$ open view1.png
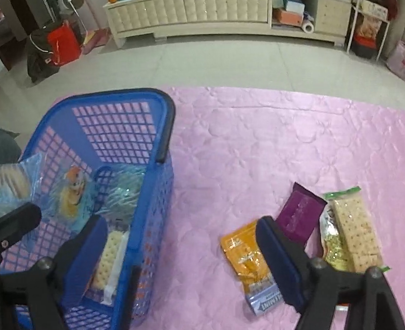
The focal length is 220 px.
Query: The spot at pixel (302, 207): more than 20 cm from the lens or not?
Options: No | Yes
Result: Yes
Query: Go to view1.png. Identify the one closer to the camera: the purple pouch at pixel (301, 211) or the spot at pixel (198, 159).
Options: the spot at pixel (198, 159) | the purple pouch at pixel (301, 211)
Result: the purple pouch at pixel (301, 211)
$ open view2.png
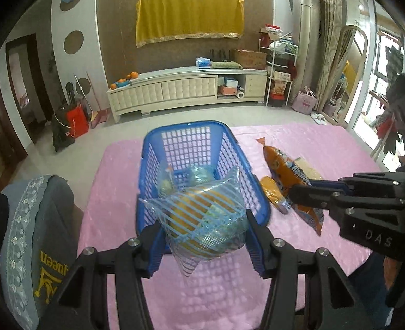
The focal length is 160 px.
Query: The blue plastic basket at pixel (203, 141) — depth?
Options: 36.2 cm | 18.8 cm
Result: 36.2 cm
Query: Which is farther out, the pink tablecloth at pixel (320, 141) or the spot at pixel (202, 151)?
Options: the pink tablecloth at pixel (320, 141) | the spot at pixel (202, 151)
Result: the pink tablecloth at pixel (320, 141)
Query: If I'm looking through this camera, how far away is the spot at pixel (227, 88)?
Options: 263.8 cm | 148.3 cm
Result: 148.3 cm
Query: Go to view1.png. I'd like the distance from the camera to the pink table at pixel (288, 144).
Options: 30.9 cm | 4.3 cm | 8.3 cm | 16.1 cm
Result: 30.9 cm
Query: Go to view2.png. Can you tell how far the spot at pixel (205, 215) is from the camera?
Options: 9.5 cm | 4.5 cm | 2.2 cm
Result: 9.5 cm
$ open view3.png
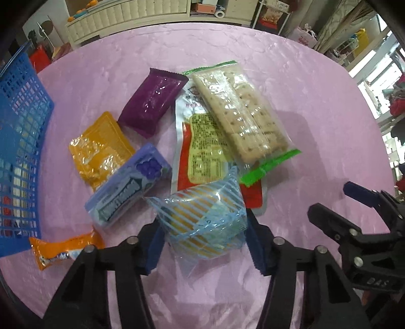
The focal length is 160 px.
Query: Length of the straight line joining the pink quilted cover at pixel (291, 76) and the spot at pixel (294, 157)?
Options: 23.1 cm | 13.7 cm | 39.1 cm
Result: 13.7 cm
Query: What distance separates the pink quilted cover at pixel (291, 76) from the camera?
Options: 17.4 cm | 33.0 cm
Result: 17.4 cm
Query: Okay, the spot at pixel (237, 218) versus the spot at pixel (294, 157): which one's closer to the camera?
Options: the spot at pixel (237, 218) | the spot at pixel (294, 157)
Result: the spot at pixel (237, 218)
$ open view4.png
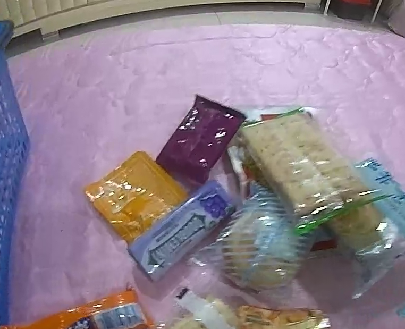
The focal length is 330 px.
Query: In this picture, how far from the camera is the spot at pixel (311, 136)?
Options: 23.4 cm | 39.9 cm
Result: 23.4 cm
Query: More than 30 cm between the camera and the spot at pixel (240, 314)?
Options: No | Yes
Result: No
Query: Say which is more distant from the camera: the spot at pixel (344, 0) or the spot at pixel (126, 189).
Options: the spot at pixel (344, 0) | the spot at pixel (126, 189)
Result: the spot at pixel (344, 0)
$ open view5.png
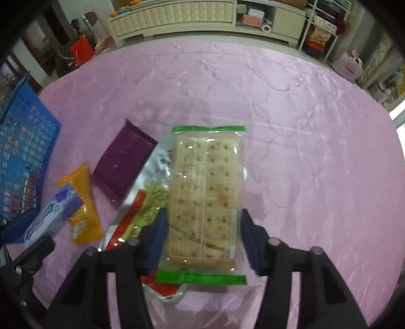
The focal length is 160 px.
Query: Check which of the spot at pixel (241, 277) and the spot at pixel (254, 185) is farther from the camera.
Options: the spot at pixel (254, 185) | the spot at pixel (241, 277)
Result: the spot at pixel (254, 185)
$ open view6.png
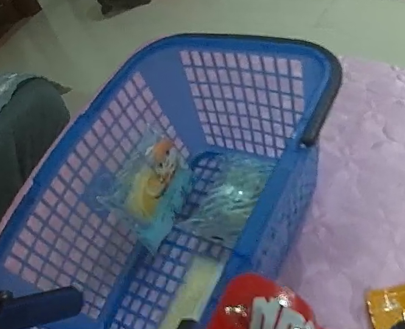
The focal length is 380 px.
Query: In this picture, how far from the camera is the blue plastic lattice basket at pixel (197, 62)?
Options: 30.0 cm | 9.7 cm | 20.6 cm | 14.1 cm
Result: 30.0 cm
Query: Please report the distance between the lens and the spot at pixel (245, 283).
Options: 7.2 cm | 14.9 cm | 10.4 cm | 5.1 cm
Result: 10.4 cm
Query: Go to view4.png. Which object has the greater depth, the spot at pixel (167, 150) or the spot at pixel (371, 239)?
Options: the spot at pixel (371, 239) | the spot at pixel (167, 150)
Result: the spot at pixel (167, 150)
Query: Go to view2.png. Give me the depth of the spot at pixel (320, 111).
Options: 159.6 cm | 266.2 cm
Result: 159.6 cm
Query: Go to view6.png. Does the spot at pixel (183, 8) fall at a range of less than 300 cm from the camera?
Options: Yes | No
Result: Yes
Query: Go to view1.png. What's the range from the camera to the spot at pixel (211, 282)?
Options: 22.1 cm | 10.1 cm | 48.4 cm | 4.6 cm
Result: 22.1 cm
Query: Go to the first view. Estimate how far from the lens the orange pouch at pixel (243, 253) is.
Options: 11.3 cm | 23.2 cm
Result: 23.2 cm
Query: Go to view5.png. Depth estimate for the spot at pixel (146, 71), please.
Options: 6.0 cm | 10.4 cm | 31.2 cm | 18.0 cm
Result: 18.0 cm
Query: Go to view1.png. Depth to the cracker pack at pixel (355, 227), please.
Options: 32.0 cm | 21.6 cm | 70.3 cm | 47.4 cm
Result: 21.6 cm
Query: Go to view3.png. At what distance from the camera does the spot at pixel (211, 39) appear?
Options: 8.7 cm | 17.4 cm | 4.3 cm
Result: 17.4 cm
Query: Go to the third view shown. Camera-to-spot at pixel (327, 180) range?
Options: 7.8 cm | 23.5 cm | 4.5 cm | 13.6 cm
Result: 13.6 cm
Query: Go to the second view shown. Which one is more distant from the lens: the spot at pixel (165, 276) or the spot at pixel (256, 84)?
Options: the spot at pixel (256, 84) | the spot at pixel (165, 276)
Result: the spot at pixel (256, 84)
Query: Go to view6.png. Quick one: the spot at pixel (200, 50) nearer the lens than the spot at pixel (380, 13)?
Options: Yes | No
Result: Yes
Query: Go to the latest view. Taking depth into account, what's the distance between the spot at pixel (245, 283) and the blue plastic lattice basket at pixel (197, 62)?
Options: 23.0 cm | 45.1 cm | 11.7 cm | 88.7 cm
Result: 23.0 cm
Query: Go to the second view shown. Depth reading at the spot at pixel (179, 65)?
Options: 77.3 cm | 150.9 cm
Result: 150.9 cm
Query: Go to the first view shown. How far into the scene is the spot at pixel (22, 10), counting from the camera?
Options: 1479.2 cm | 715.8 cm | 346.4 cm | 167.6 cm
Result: 167.6 cm
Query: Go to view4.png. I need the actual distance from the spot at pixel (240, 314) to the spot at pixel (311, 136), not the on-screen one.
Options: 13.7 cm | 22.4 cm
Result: 13.7 cm
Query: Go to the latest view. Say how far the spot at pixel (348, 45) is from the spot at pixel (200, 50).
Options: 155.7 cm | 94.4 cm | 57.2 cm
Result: 94.4 cm
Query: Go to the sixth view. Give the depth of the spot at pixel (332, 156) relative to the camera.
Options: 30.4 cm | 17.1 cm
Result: 30.4 cm
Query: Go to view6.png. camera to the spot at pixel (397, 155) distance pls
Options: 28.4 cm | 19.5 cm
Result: 28.4 cm
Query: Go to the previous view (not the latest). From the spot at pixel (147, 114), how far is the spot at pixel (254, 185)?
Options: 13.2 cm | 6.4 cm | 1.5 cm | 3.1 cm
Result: 13.2 cm
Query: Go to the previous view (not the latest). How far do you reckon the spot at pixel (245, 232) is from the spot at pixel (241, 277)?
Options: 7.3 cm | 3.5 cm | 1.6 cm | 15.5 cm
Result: 3.5 cm
